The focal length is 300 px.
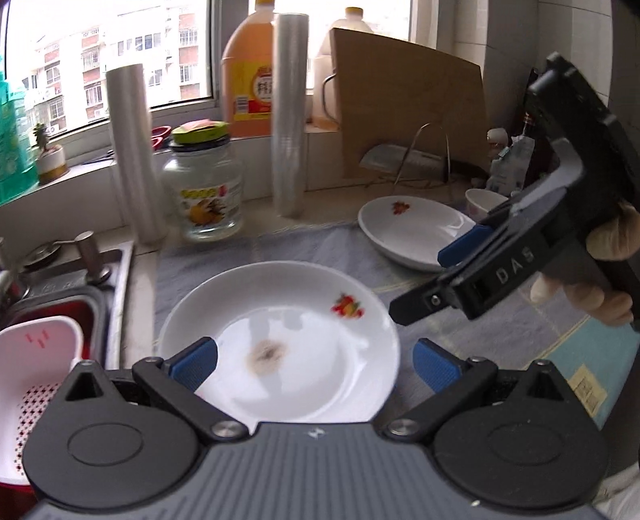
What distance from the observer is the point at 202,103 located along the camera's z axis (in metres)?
0.476

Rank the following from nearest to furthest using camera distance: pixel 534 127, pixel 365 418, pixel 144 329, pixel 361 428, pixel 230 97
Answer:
pixel 361 428, pixel 365 418, pixel 144 329, pixel 230 97, pixel 534 127

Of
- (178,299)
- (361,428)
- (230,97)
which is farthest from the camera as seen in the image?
(230,97)

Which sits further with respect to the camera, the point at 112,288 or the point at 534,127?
the point at 534,127

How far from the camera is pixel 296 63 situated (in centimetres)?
32.8

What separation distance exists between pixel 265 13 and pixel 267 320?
0.458m

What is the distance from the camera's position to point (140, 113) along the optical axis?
294mm

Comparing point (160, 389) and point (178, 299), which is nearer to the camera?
point (160, 389)

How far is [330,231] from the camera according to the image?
404mm

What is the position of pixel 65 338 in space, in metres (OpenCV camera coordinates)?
(-0.273, 0.082, 0.227)

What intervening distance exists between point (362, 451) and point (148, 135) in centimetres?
41.0

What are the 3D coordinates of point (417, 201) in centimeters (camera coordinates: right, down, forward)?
(15.4, -9.2, 45.1)

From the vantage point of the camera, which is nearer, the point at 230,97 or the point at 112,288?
the point at 112,288

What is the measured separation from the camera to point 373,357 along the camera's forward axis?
21.9 centimetres

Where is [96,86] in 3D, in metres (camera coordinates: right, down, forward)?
(-0.425, -0.337, 0.382)

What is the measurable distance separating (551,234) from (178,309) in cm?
25.6

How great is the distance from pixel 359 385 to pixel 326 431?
160 mm

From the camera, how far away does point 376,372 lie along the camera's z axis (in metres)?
0.204

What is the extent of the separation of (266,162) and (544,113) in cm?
41.2

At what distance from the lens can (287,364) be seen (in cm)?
23.5

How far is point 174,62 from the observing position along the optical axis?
0.431m

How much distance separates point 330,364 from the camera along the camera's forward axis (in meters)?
0.235

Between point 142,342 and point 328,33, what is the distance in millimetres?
492
